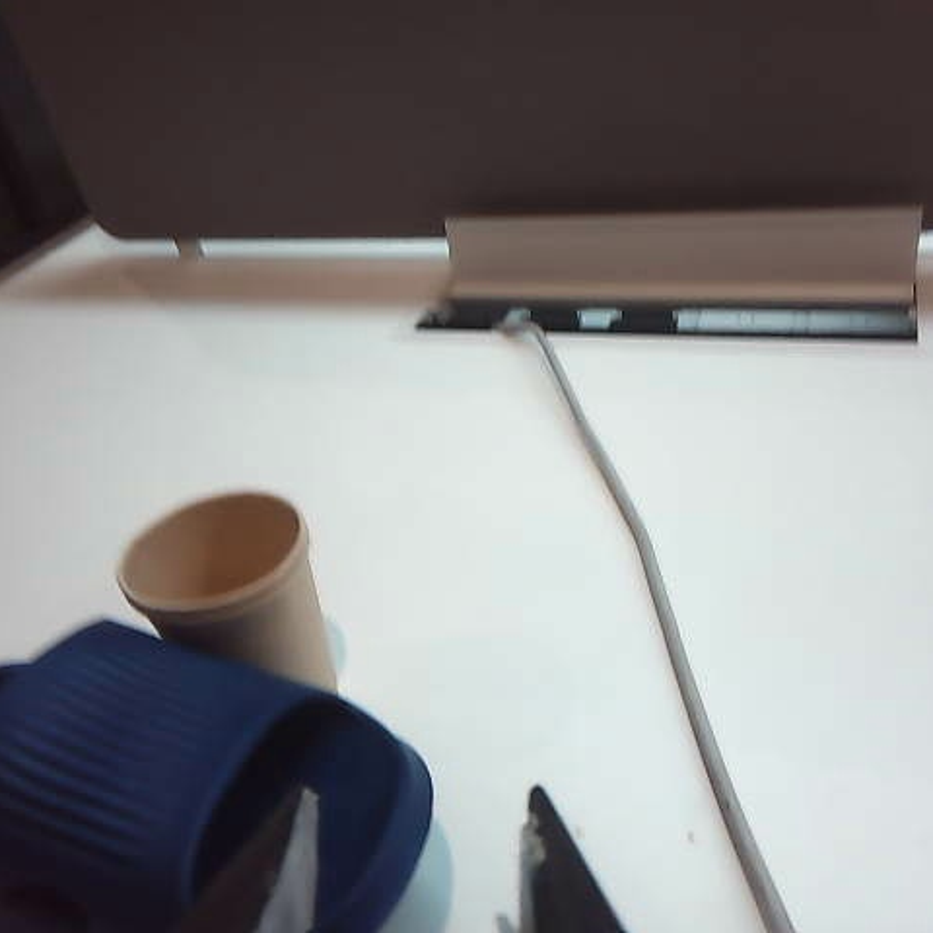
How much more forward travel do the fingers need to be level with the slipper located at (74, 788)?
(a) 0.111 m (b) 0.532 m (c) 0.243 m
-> a
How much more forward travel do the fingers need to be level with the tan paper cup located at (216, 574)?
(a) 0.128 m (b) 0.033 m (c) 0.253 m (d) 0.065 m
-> c
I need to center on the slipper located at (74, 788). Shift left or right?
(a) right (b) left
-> b
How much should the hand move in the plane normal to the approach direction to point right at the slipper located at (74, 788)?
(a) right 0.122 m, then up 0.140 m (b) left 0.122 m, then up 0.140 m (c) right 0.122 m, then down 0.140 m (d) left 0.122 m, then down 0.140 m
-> d
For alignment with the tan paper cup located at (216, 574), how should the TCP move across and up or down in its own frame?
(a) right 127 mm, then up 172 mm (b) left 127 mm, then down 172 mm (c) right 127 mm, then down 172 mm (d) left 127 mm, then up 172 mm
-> b
